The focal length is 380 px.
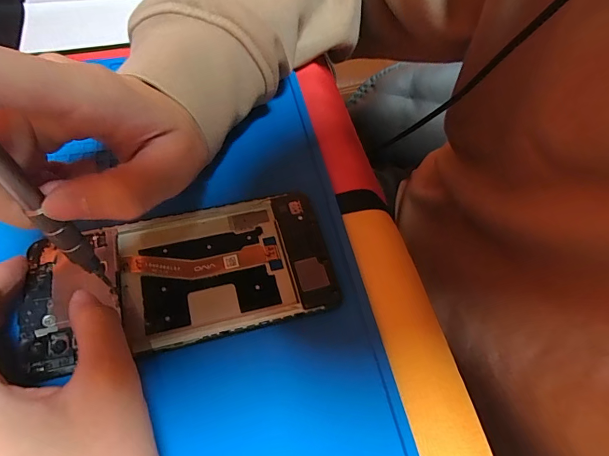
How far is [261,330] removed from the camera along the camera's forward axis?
18.5 cm

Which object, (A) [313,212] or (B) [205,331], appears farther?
(A) [313,212]

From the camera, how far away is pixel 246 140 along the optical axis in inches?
9.59

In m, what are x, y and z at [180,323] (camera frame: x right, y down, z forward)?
(-0.060, 0.046, 0.179)

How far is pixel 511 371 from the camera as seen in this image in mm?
239

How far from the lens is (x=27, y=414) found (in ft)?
0.373

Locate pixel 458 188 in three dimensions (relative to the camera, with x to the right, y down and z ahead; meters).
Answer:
(0.159, -0.041, 0.413)

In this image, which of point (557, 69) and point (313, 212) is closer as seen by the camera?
point (313, 212)

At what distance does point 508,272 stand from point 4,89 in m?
0.331

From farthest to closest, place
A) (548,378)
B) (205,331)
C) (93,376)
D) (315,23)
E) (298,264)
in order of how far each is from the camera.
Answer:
(315,23) → (548,378) → (298,264) → (205,331) → (93,376)

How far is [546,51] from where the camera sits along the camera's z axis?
10.05 inches

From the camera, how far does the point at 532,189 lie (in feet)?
0.955

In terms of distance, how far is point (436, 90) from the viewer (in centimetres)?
56.8

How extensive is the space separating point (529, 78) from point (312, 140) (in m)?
0.159

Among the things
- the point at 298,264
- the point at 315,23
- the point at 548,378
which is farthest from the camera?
the point at 315,23

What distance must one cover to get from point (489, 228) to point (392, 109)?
0.989 feet

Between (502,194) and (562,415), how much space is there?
186mm

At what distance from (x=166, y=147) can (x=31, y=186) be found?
0.157 ft

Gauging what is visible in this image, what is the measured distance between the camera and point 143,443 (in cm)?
12.4

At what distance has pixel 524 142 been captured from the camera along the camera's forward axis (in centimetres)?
29.4

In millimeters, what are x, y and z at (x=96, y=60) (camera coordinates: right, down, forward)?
(-150, -120, 262)

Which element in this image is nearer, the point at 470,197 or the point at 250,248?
the point at 250,248

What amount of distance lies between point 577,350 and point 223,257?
20.0cm
